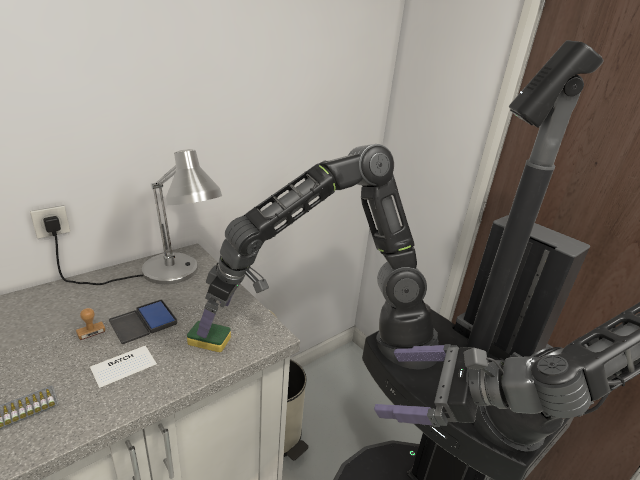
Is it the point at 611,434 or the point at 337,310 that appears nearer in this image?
the point at 611,434

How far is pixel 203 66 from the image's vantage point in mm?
1281

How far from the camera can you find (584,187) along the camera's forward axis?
1.34 m

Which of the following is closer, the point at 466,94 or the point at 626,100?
the point at 626,100

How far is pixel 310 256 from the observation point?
1.96m

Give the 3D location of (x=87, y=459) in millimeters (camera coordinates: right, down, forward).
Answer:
(-489, 461, 888)

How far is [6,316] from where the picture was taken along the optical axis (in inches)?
43.70

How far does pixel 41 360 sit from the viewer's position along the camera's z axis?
0.99m

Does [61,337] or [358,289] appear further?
[358,289]

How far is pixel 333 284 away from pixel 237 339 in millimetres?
1093

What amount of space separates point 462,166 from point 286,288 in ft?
3.03

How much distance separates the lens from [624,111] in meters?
1.21

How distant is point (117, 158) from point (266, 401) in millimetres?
827

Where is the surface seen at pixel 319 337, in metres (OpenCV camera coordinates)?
(-0.003, 0.526, 2.281)

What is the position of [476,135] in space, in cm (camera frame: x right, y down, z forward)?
(58.6, -39.1, 158.1)

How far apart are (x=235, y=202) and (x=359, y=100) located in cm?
67.1

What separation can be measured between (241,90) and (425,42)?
772mm

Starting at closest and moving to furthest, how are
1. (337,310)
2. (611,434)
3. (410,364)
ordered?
(410,364)
(611,434)
(337,310)

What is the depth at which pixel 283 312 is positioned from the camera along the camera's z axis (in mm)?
2002

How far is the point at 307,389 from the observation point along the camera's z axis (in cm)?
213.8

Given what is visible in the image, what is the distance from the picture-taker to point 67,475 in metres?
0.87

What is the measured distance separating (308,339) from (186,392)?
1.31 m

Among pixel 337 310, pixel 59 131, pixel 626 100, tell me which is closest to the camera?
pixel 59 131
